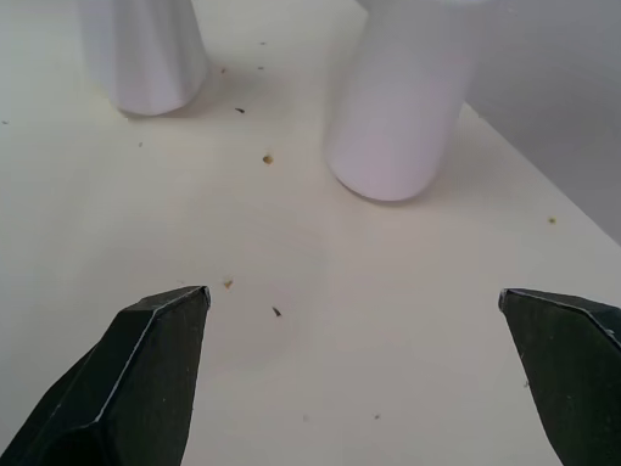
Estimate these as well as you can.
Q1. Please tell me the depth of the tall vase near (407, 85) as seen from the camera. Use cm. Digits only.
A1. 25.0

Q2. The spot at (358, 163) vs the spot at (538, 402), which is nearer the lens?
A2. spot at (538, 402)

Q3. As seen in the photo, which lies farther from the camera: the spot at (162, 102) or the spot at (518, 293)?
A3. spot at (162, 102)

Q4. distance from camera to the spot at (425, 159), in cm? Digits only.
A4. 30.3

Q5. Depth reading at the spot at (155, 106), in cm? Digits only.
A5. 32.5

